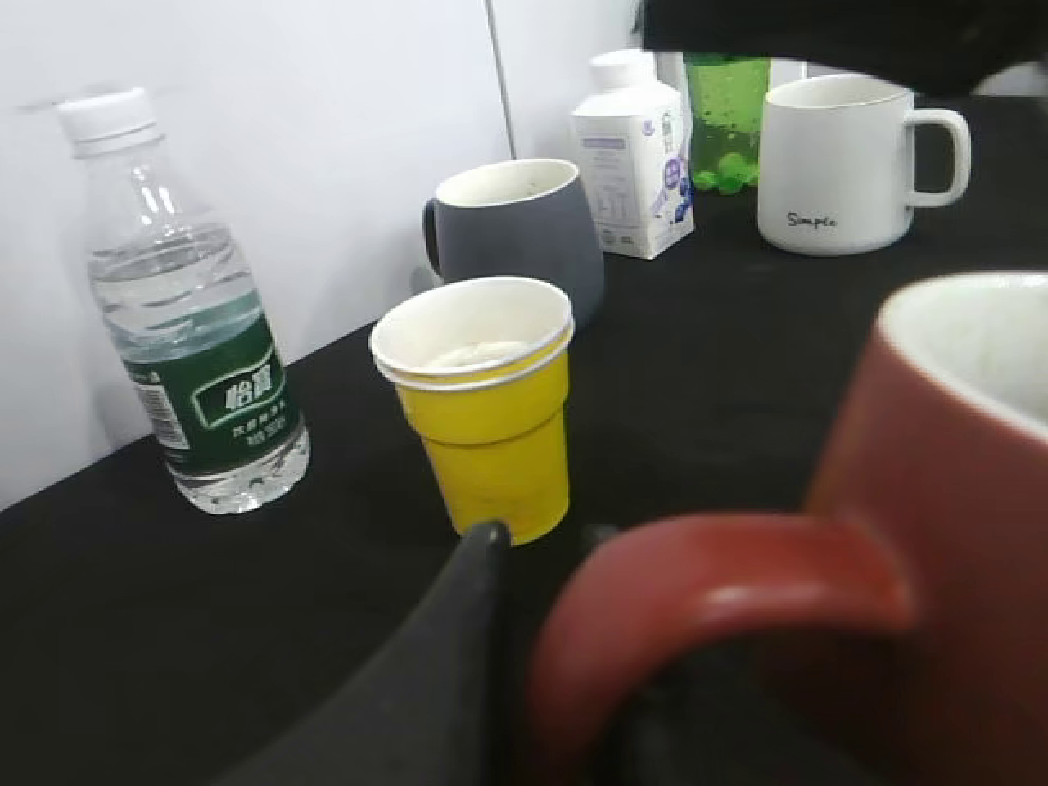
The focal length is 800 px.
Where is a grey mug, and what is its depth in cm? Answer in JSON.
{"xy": [511, 216], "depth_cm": 40.9}
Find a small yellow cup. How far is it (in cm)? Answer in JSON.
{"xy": [503, 467], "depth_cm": 28.5}
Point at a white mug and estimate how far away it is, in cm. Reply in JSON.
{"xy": [839, 195], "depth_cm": 46.7}
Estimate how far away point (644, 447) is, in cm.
34.3
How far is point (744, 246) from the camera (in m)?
0.519
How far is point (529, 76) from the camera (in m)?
0.563
